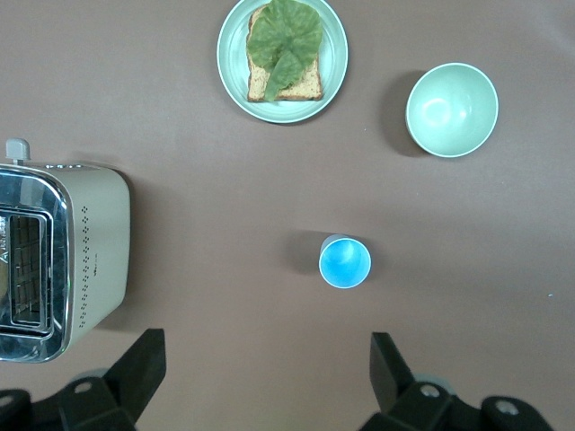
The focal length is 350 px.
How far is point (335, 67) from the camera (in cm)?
54.1
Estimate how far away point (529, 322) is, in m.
0.619
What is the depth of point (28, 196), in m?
0.406
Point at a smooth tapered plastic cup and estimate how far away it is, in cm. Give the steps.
Position in the image: (344, 258)
Edge pixels: (319, 261), (370, 261)
Size in the image = 370 − 319 = 51 px
Physical size ≈ 8.2 cm
Distance from the camera = focal length × physical size / size in the image = 350 × 8.2 / 51 = 56.3 cm
